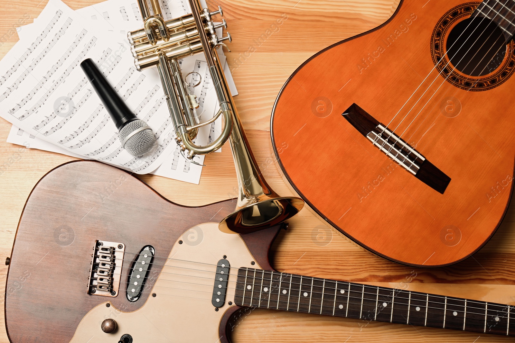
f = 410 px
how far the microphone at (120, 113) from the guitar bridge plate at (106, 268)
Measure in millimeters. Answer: around 236 mm
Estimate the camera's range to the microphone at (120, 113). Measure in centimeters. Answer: around 63.9 cm
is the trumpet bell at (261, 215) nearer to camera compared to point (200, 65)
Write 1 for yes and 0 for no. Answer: 1
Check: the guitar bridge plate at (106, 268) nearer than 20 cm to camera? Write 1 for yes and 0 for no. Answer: 0
